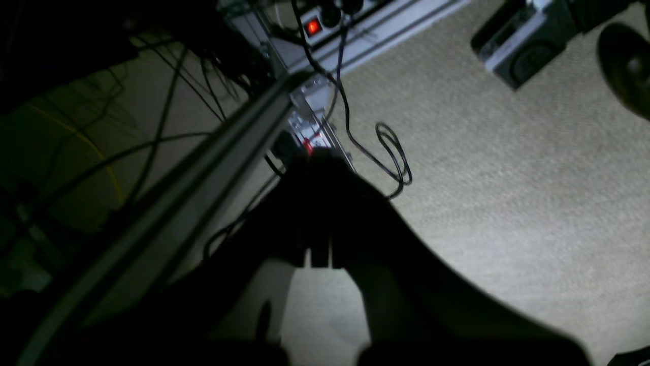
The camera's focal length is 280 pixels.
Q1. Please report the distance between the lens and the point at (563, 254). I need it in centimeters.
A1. 76 cm.

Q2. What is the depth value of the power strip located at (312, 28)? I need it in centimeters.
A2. 52 cm, roughly.

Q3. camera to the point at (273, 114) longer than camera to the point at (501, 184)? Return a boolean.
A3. False

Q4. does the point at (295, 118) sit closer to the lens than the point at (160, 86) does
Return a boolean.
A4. True

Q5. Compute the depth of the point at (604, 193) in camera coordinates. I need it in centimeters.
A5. It's roughly 65 cm from the lens.

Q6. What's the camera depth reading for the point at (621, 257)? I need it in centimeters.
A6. It's roughly 74 cm from the lens.

